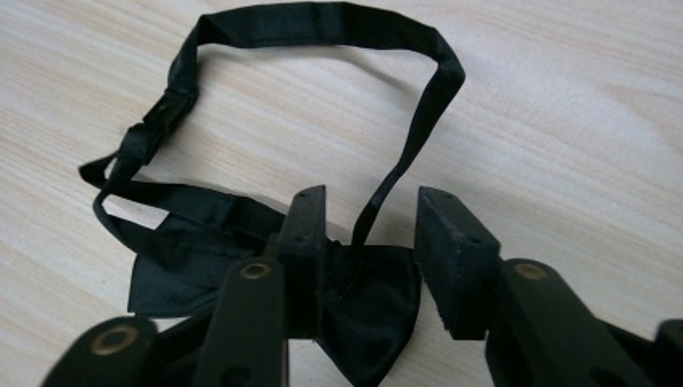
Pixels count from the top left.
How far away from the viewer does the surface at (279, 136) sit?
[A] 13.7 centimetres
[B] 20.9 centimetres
A
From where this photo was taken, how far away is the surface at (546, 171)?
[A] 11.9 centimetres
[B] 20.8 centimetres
A
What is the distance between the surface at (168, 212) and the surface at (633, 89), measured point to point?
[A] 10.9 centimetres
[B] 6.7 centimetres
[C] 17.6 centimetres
C
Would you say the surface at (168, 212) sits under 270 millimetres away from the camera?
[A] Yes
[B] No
A
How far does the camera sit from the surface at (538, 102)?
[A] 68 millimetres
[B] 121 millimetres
B
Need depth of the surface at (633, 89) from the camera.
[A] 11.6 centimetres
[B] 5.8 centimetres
A
